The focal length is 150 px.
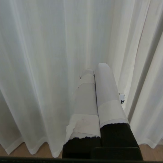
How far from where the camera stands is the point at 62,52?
1.995ft

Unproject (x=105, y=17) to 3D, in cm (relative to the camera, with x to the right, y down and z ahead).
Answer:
(8.4, -22.6, 51.3)

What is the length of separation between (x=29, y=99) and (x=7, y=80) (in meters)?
0.178

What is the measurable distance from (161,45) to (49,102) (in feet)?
1.914

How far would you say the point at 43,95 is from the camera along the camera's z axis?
0.712m

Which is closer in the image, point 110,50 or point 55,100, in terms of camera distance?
point 110,50

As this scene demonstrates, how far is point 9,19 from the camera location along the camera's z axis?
0.529m

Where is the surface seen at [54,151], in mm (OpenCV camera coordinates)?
(-201, 519, 1070)

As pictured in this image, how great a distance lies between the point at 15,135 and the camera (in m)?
1.093

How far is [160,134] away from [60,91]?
2.600 ft

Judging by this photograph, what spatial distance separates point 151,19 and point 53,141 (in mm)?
908

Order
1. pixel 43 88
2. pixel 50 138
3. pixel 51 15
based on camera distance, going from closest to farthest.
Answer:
pixel 51 15 < pixel 43 88 < pixel 50 138

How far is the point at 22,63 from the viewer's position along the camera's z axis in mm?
666

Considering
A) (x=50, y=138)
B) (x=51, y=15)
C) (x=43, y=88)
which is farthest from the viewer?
(x=50, y=138)

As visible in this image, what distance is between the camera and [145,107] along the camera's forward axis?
2.731ft

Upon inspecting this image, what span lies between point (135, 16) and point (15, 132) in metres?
1.075

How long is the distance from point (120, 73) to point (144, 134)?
698 millimetres

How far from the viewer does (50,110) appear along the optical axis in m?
0.806

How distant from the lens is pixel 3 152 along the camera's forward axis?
1.139m

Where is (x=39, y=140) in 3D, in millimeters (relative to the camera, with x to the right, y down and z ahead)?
(-324, 459, 1130)

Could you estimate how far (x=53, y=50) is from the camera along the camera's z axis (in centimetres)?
60.0

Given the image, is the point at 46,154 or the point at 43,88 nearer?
the point at 43,88

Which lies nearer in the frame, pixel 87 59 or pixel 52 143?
pixel 87 59
